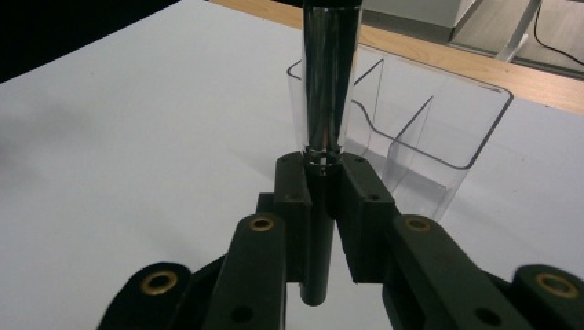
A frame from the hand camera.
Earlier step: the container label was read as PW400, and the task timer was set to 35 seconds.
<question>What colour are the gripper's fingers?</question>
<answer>Black</answer>
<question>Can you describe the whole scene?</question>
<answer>A black two-fingered gripper holds a dark, glossy stick-like object upright over a white surface. Behind it stands a transparent plastic container with dividers. A wooden strip runs along the far edge of the surface, and a floor with a dark cable is visible beyond it.</answer>
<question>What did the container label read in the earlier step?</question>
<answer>The container label read PW400.</answer>
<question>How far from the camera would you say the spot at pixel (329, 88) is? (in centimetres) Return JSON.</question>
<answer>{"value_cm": 8}</answer>
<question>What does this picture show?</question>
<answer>A black gripper holds a dark, shiny cylindrical object above a white surface, with a clear plastic divided container behind it.</answer>
